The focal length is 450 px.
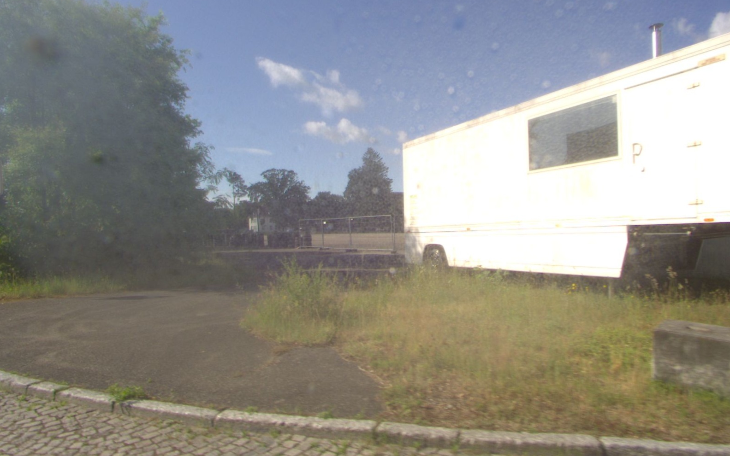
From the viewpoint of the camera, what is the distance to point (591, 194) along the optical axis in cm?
770

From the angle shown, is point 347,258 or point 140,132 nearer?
point 140,132

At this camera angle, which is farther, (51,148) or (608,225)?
(51,148)

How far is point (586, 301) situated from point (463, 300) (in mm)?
1889

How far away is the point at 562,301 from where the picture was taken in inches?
280

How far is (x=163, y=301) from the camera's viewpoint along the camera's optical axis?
907cm

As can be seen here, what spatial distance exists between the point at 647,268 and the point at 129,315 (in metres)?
9.05

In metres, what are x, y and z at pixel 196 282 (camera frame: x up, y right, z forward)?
(-1.37, -4.43, 12.06)

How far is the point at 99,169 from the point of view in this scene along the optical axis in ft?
42.4

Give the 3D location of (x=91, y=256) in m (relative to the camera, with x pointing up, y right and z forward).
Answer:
(-0.72, -7.19, 12.16)

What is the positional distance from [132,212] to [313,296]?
26.6ft

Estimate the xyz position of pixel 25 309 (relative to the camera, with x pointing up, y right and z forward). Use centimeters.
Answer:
(-140, -604, 825)

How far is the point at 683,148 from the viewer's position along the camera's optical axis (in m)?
6.42

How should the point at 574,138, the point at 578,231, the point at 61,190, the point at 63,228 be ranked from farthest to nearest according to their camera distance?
1. the point at 61,190
2. the point at 63,228
3. the point at 574,138
4. the point at 578,231

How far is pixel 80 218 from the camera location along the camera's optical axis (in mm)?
12126

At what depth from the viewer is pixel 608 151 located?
30.8 feet

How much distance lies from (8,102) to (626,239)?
589 inches

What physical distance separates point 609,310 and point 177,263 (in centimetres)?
1106

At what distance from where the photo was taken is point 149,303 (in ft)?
28.9

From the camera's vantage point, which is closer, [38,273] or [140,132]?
[38,273]

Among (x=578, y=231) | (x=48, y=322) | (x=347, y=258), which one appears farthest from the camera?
(x=347, y=258)

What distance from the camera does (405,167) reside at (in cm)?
1270

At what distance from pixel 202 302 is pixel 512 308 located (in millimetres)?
5757
